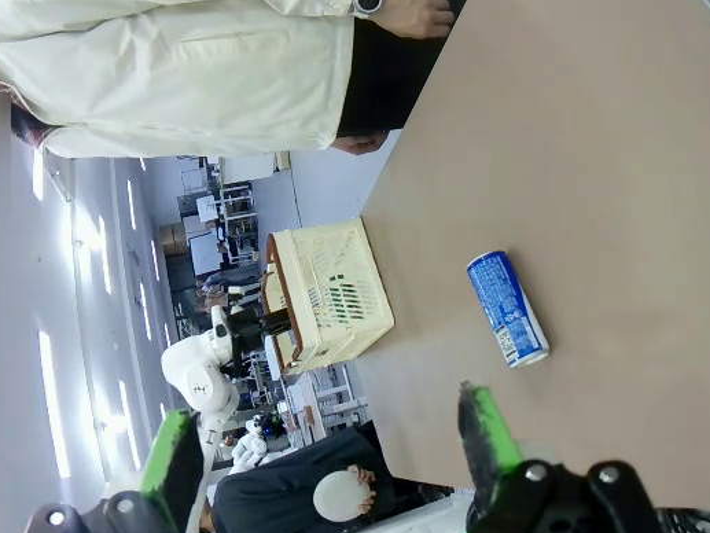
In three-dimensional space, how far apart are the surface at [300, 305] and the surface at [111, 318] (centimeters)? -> Roughly 413.4 cm
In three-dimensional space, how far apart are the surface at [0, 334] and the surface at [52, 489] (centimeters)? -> Roughly 103.2 cm
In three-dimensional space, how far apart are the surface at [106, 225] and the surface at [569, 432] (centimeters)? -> Roughly 496.9 cm
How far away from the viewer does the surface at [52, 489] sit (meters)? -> Roughly 2.465 m
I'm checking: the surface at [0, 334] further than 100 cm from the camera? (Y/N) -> Y
